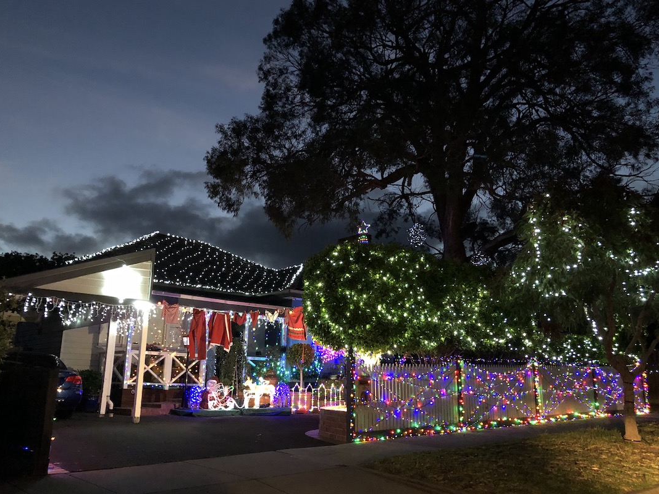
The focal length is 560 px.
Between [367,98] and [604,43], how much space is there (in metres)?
7.20

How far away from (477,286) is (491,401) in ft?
9.79

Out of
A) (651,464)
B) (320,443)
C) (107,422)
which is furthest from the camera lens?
(107,422)

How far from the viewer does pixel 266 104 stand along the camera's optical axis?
1881cm

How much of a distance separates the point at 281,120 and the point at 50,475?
44.0ft

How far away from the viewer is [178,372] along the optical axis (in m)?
17.3

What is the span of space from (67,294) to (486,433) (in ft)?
32.7

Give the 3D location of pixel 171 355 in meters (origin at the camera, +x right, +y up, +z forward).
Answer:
(-4.82, -3.30, 16.94)

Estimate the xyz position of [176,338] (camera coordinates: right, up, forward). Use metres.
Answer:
(-4.90, -2.95, 17.88)

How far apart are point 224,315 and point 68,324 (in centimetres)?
414

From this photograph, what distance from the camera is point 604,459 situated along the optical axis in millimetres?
9354

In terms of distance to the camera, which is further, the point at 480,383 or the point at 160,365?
the point at 160,365

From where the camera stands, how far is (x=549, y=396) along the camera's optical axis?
53.3 ft

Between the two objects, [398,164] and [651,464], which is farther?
[398,164]

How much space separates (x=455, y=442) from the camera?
36.5 ft

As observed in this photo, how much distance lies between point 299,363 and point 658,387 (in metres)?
14.5

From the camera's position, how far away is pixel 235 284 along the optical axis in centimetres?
1771

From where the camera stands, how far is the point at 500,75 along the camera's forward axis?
1822 centimetres

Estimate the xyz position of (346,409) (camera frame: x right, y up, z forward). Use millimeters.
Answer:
(341, -3348, 11516)

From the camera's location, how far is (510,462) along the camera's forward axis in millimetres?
8837

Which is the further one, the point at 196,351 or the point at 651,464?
the point at 196,351

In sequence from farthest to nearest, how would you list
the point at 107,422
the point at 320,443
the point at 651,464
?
the point at 107,422
the point at 320,443
the point at 651,464

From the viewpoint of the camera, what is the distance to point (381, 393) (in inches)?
468
